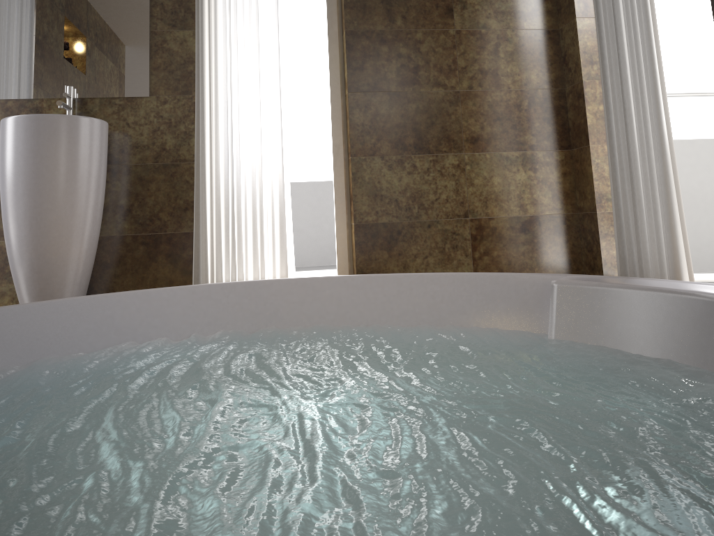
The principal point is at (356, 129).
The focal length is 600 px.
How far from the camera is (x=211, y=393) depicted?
1.06 metres

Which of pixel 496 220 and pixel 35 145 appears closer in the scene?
pixel 35 145

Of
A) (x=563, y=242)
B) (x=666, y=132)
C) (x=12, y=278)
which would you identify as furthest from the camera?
(x=563, y=242)

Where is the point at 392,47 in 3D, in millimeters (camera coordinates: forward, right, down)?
(3387, 198, -461)

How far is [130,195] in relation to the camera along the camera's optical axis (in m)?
3.07

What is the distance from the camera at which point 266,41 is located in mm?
3265

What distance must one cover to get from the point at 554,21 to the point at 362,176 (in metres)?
1.47

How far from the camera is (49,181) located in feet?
8.61

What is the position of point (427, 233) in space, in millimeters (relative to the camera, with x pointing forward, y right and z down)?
(3248, 378, 561)

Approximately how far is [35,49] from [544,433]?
3111 millimetres

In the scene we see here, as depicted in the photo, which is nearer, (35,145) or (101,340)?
(101,340)

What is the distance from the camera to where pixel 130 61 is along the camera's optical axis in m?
3.17

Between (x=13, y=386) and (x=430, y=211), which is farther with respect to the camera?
(x=430, y=211)

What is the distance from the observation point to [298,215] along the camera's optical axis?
18.8 feet

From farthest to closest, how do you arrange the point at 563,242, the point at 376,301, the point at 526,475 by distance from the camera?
1. the point at 563,242
2. the point at 376,301
3. the point at 526,475

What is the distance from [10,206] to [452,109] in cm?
222

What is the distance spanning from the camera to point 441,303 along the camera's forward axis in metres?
1.68

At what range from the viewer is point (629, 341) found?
1255 mm

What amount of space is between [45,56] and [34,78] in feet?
0.42

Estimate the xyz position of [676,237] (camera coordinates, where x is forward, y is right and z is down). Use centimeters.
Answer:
(249, 132, 45)

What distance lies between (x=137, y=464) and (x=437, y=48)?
9.56 feet

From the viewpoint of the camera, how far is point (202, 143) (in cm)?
311

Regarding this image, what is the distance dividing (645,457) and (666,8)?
3011mm
